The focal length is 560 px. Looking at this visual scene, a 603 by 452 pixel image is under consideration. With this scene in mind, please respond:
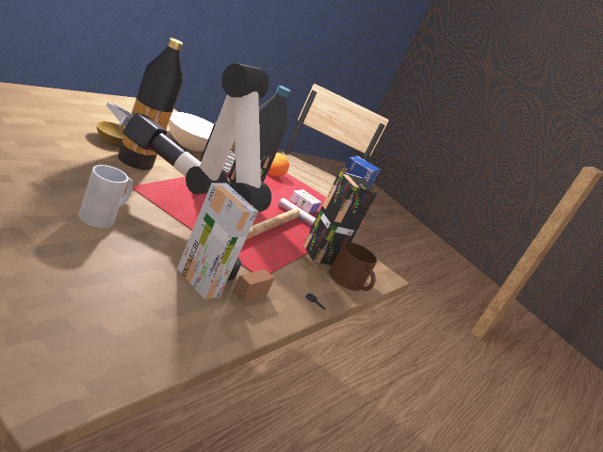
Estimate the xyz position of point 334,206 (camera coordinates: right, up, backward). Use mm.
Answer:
(76, 44, -1281)

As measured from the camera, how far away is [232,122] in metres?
1.055

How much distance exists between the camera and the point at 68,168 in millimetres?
1210

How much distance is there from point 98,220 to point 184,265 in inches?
7.22

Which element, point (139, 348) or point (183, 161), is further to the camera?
point (183, 161)

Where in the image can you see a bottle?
[154,101]

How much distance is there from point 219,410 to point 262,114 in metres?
1.017

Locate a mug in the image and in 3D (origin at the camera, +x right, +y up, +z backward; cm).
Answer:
[105,196], at (-36.0, 5.4, -102.9)

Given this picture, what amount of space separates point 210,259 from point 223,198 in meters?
0.113

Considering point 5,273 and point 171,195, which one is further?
point 171,195

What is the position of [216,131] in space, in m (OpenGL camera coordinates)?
(-0.165, 0.183, -1.084)

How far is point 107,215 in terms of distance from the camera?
105.3cm

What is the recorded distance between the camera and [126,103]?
1730 mm

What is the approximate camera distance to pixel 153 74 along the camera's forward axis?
1.263 meters

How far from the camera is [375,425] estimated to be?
2.092m

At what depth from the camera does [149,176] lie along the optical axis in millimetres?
1345

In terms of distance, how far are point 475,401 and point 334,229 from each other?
1.632 metres

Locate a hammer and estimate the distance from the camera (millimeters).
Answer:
[282, 218], 1397 millimeters

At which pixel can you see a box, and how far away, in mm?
(217,240), 974 mm

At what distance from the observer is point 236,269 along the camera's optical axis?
1083 millimetres

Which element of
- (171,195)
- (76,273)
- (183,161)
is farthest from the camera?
(171,195)
